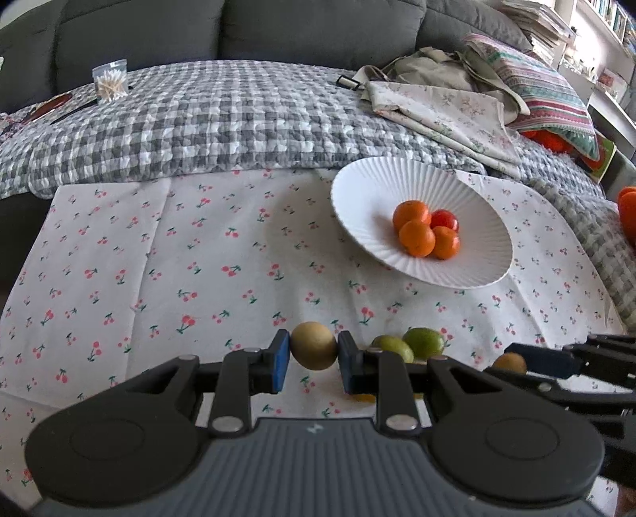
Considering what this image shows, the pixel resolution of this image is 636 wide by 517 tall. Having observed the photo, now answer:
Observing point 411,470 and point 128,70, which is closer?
point 411,470

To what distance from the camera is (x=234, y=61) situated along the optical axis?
0.626 metres

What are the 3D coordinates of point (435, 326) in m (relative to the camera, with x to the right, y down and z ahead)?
(0.110, 0.054, 0.251)

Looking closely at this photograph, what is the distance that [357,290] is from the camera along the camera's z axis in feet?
0.866

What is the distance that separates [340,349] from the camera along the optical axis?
0.131 m

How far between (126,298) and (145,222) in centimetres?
10.2

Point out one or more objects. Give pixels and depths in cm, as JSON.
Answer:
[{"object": "cherry-print cloth", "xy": [206, 254], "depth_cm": 27.3}]

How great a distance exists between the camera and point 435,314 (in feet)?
0.850

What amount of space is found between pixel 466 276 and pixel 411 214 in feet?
0.281

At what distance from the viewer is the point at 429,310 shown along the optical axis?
262mm

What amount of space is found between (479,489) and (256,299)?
8.96 inches

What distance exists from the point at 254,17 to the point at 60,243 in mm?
754

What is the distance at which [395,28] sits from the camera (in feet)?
2.069

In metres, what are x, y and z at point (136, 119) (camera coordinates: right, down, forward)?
(-0.251, -0.207, 0.325)

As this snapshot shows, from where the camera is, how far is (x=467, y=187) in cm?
34.6

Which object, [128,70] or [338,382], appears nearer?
[338,382]

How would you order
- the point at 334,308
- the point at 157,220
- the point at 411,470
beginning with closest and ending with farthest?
the point at 411,470 < the point at 334,308 < the point at 157,220

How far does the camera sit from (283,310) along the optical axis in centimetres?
24.3
